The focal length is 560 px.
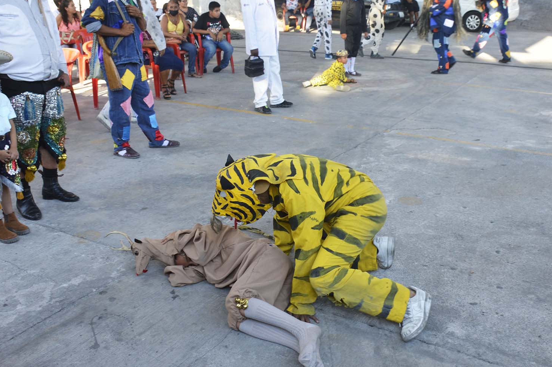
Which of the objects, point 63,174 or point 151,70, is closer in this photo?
point 63,174

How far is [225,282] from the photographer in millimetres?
3330

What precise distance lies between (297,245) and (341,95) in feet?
19.4

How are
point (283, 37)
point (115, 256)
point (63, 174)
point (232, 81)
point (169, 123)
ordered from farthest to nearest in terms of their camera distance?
1. point (283, 37)
2. point (232, 81)
3. point (169, 123)
4. point (63, 174)
5. point (115, 256)

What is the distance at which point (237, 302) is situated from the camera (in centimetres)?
290

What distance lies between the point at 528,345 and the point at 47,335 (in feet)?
8.01

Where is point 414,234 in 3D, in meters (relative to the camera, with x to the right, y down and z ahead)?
(0.99, 0.36, 4.01)

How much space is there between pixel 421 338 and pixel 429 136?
3.82 meters

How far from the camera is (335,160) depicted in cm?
556

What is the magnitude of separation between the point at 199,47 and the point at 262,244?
7.51 m

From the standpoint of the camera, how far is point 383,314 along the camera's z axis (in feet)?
9.69

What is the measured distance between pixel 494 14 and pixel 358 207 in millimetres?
9134

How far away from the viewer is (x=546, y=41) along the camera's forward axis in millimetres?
14291

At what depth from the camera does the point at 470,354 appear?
2.76 meters

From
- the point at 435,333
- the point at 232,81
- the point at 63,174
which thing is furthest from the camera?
the point at 232,81

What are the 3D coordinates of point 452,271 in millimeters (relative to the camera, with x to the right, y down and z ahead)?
(1105, 550, 3504)

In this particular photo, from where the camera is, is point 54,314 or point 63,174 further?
point 63,174

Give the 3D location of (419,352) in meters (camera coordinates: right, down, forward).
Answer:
(0.71, 0.84, 2.79)

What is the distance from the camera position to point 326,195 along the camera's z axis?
2942 mm

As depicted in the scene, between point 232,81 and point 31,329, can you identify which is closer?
point 31,329

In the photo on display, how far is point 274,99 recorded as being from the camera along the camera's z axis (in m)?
7.84

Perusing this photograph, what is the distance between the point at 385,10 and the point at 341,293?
500 inches

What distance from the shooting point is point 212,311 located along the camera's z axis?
124 inches
